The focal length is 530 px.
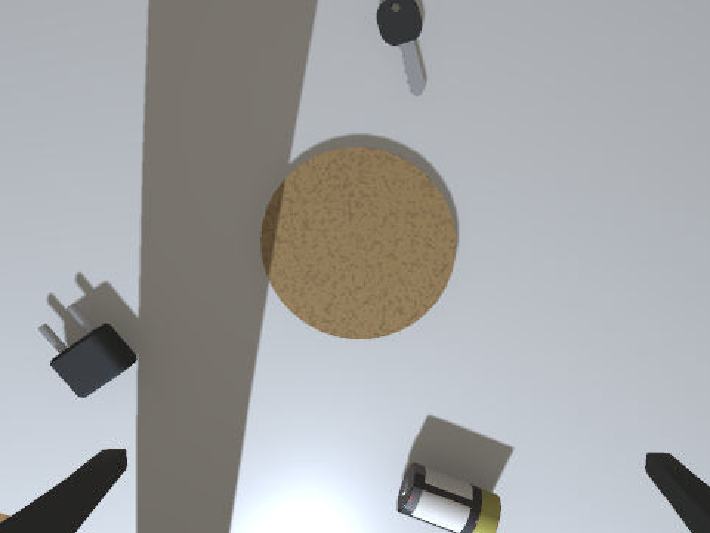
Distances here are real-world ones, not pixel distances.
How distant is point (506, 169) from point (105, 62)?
0.20 meters

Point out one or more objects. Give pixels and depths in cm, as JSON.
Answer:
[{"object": "battery", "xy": [447, 502], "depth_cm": 27.2}, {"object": "coaster", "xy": [358, 243], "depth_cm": 26.6}, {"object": "key", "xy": [403, 37], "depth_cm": 24.4}, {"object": "charger", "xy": [89, 356], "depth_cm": 27.6}]

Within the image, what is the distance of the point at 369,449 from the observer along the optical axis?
0.30 metres

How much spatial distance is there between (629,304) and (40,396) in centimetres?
31.6

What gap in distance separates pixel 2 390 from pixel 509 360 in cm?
27.2

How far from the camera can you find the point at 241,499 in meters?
0.31

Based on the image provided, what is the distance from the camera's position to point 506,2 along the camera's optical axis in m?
0.24

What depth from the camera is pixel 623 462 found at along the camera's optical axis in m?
0.29

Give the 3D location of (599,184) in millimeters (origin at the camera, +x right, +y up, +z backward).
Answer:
(121, 40, -253)

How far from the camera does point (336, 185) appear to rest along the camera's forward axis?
260 mm

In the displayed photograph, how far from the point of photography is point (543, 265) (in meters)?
0.27

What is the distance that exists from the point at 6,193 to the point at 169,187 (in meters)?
0.08

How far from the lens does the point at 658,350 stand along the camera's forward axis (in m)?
0.27

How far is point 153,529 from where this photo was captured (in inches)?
12.50

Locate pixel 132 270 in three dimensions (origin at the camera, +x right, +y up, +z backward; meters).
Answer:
(-0.112, -0.002, -0.283)
